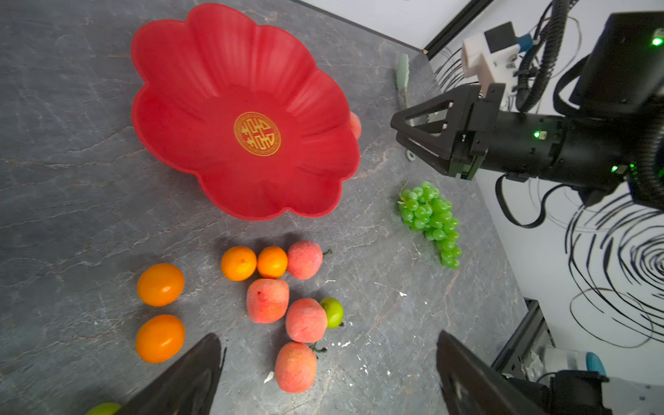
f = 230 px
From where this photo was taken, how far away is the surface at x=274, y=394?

Roughly 23.4 cm.

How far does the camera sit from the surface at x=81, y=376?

Roughly 17.0 cm.

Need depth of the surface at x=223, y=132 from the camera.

Roughly 27.8 cm.

